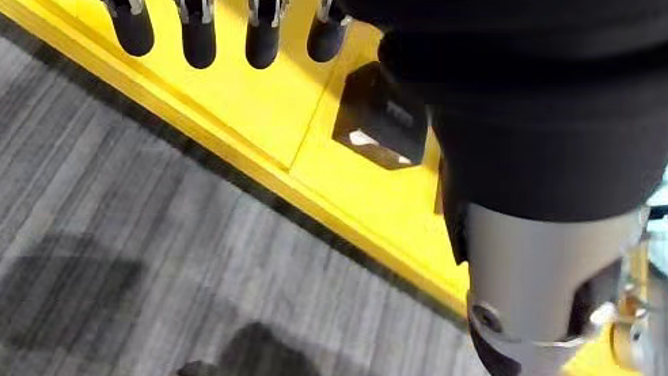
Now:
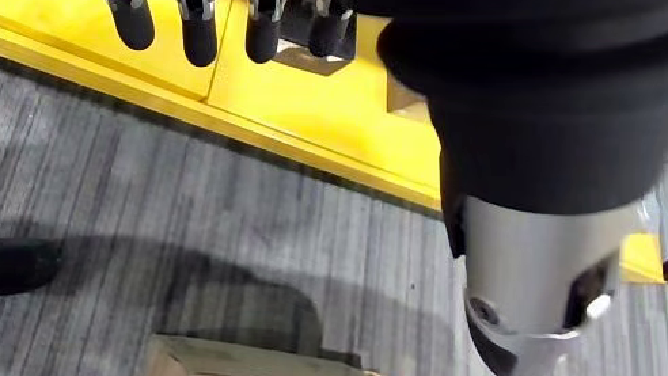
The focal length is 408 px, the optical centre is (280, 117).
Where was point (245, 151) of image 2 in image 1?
[286, 213]
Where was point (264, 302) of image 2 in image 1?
[277, 365]
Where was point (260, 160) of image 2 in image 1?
[297, 225]
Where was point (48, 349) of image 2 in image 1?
[77, 368]
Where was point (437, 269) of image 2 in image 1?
[437, 368]
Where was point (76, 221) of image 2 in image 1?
[129, 249]
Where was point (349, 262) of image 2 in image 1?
[360, 343]
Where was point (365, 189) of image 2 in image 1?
[386, 272]
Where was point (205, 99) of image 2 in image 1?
[288, 170]
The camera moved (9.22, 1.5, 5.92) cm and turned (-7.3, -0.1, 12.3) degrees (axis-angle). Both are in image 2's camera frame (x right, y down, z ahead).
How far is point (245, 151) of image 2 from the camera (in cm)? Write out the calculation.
In image 1: (286, 213)
Lens distortion: small
Corrected for the turn = (286, 213) rotated by (7.3, 0.1, -12.3) degrees = (301, 156)
Shift in x = 301 - 245 = 56 px
Pixels from centre = 301 - 280 = 21 px
Depth = (focal length * move right - pixels from centre * move ahead) / shift = (408 * 9.22 - 21 * 5.92) / 56 = (3761.76 - 124.32) / 56 = 3637.44 / 56 = 65.0 cm
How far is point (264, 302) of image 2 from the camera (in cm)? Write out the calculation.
In image 1: (277, 365)
Lens distortion: small
Corrected for the turn = (277, 365) rotated by (7.3, 0.1, -12.3) degrees = (322, 294)
Shift in x = 322 - 264 = 58 px
Pixels from centre = 322 - 280 = 42 px
Depth = (focal length * move right - pixels from centre * move ahead) / shift = (408 * 9.22 - 42 * 5.92) / 58 = (3761.76 - 248.64) / 58 = 3513.12 / 58 = 60.6 cm
